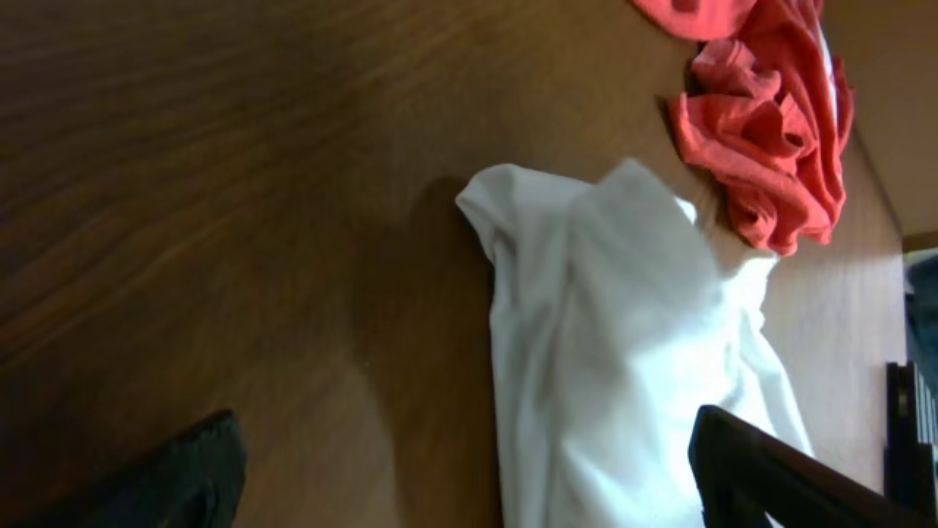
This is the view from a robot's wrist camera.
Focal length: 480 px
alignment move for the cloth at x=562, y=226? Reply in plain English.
1.3 inches right and 0.4 inches up in the end effector's frame.
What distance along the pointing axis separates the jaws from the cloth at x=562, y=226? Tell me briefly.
I'd say 3.5 inches.
